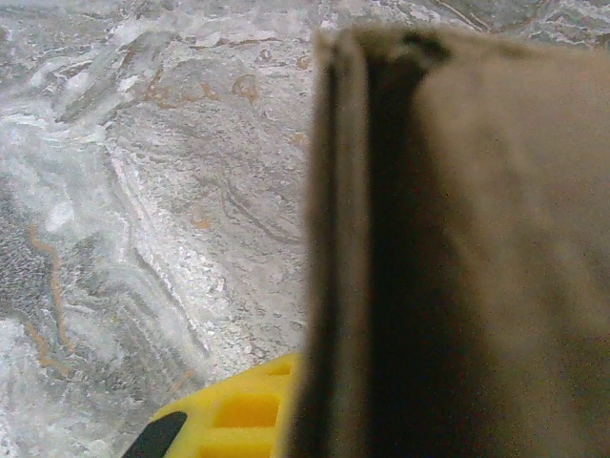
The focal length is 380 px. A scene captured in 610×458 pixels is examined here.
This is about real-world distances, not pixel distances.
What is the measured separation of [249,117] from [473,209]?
0.388 feet

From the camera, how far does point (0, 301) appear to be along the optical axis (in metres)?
0.164

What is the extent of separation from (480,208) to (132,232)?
0.536 feet

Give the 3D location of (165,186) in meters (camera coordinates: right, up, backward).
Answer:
(-0.069, 0.021, -0.179)

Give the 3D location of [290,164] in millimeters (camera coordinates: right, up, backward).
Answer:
(-10, 32, -184)

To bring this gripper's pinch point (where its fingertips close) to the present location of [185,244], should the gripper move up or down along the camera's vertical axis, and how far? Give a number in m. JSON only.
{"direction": "up", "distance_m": 0.028}

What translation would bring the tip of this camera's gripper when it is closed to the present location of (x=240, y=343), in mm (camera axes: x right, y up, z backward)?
(-31, -14, -69)

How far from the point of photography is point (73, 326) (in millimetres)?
162

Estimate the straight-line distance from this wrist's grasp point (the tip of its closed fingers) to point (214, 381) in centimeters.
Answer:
8.2

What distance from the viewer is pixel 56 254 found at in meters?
0.170

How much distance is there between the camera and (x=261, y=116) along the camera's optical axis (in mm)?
190

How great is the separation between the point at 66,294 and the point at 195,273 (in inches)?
2.28

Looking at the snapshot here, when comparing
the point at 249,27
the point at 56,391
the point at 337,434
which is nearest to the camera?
the point at 337,434

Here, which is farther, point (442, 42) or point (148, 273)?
point (442, 42)

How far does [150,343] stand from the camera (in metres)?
0.161

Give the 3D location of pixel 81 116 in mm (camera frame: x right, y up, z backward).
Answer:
(-115, 57, -187)

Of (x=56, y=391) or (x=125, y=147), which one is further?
(x=125, y=147)

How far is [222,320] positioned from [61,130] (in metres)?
0.126

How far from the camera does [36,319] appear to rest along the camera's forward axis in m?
0.162

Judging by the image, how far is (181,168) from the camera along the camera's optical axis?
18.2 cm

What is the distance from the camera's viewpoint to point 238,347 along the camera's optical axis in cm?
16.1

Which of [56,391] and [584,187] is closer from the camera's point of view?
[56,391]

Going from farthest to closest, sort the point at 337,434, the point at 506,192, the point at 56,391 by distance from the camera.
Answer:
1. the point at 506,192
2. the point at 56,391
3. the point at 337,434

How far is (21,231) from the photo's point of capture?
0.564 ft

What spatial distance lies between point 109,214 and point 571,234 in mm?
219

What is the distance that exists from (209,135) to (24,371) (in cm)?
13.2

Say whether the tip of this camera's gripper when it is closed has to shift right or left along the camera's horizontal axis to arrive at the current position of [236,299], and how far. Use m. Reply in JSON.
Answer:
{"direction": "left", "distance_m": 0.034}
